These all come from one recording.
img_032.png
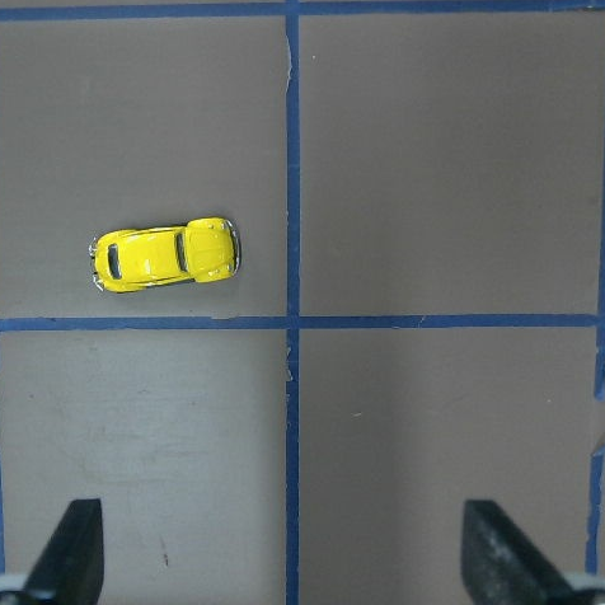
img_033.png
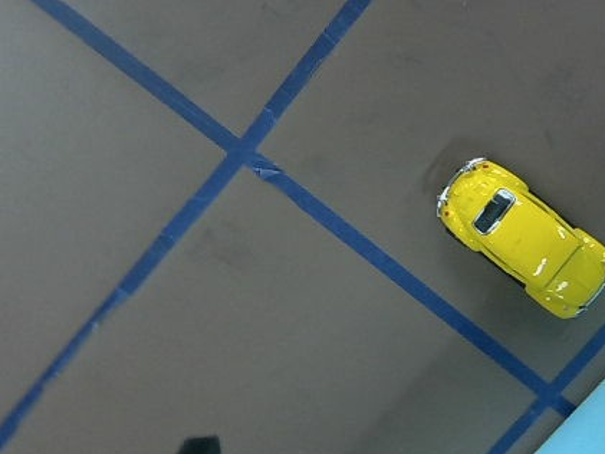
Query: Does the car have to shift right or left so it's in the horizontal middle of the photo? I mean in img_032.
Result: right
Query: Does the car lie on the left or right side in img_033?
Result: right
